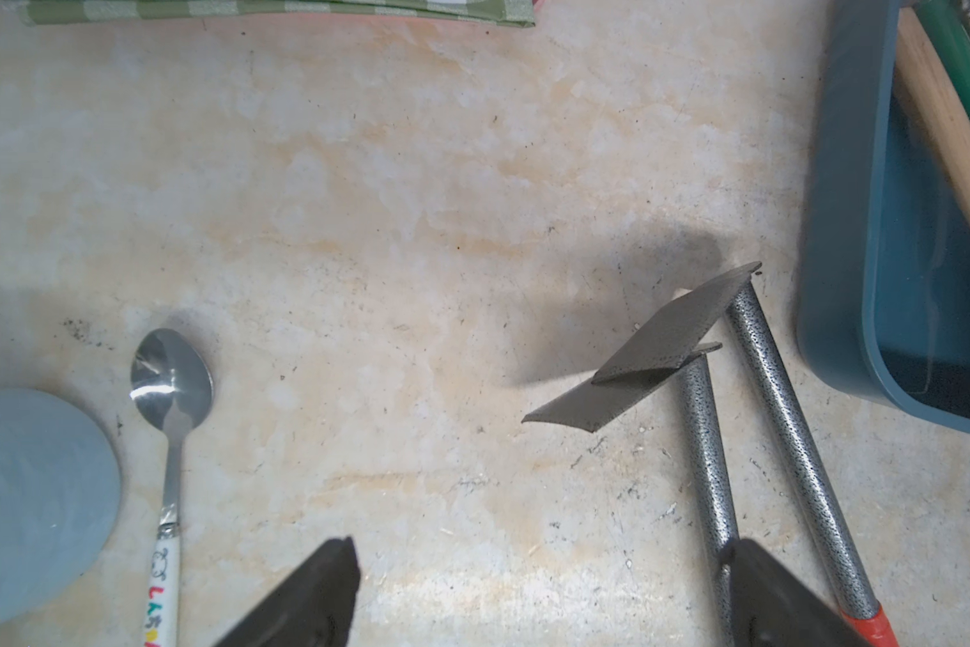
Along the gripper's pointing direction, the spoon at (169, 375) lies ahead of the fingertips by 11.4 cm.
For alignment with the spoon at (169, 375), the direction of travel is left.
The grey shaft at (842, 564) lies roughly 28.8 cm from the fingertips.
